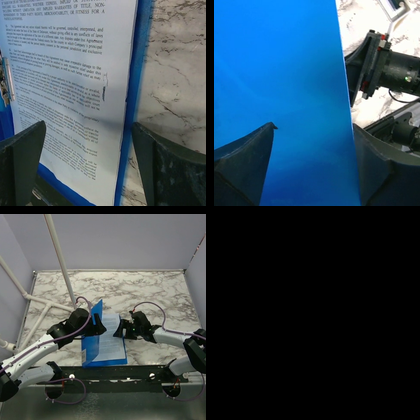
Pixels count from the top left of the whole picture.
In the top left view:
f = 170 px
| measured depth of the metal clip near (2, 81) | 24.9 cm |
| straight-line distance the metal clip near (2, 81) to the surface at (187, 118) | 25.3 cm |
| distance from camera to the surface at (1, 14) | 20.8 cm |
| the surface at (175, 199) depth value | 7.2 cm |
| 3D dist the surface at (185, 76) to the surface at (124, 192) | 13.9 cm |
